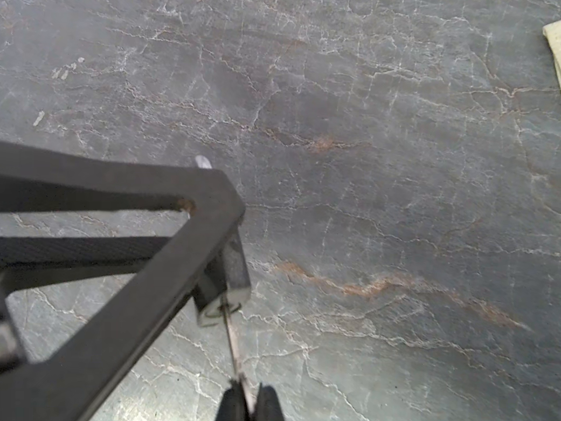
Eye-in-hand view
Prompt: The spot at pixel 136,321 nearer to the lens than the spot at pixel 451,313? (yes/no)
Response: yes

Prompt: The spot at pixel 216,64 nearer to the lens than the spot at pixel 351,390? (yes/no)
Response: no

Prompt: The spot at pixel 129,25 nearer to the lens than the spot at pixel 255,278? (yes/no)
Response: no

Prompt: Distance between the spot at pixel 136,321 and the spot at pixel 216,64 please
Give it in cm.
Response: roughly 30.5 centimeters

Prompt: How far is the spot at pixel 473,220 from where the picture was taken in cm?
Response: I'd estimate 28.2 centimeters.

Prompt: I want to know how far the spot at pixel 351,390 is from the spot at pixel 129,25. Give it in cm.
Response: Roughly 36.9 centimeters.

